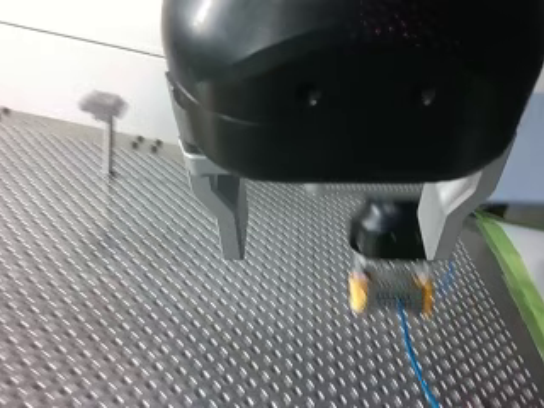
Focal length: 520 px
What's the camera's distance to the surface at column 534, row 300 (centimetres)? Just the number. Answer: 64.4
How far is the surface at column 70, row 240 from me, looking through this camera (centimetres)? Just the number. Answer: 57.4
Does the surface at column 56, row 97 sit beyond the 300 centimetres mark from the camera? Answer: No
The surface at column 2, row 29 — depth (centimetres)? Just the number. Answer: 127.2
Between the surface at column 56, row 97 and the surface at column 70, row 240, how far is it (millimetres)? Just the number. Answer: 877
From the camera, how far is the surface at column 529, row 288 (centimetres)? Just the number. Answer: 67.1
